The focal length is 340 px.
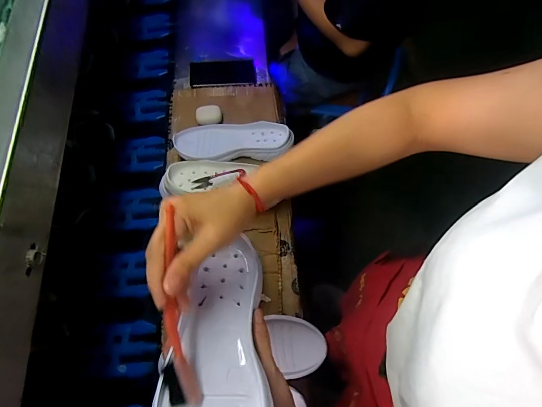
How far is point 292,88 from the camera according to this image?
1008 mm

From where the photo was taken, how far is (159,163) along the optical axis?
0.78 m

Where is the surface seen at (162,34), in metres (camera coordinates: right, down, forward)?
(-0.317, -0.493, 0.992)

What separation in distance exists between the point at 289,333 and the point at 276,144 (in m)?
0.37

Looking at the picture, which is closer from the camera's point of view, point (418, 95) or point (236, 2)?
point (418, 95)

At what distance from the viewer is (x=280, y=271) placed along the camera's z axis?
2.082 ft

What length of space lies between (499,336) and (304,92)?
91.4cm

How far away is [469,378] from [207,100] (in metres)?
0.74

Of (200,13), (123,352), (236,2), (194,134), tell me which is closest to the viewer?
(123,352)

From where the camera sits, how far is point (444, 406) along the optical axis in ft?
0.72

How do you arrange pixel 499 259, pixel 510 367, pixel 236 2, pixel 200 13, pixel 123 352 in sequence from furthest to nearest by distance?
pixel 200 13
pixel 236 2
pixel 123 352
pixel 499 259
pixel 510 367

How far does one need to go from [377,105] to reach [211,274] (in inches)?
10.10

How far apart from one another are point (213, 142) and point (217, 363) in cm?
50.2

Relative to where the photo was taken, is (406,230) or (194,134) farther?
(406,230)

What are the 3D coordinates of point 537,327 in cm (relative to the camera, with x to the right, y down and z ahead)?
(14.8, 6.9, 18.8)

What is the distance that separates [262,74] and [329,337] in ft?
2.08

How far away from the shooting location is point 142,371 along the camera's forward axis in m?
0.61

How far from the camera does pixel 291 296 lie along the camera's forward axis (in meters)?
0.62

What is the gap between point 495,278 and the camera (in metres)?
0.22

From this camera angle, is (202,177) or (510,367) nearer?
(510,367)

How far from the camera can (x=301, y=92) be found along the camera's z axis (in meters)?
1.02

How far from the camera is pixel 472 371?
215 mm

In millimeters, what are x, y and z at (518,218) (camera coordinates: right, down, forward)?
(165, 10, 226)
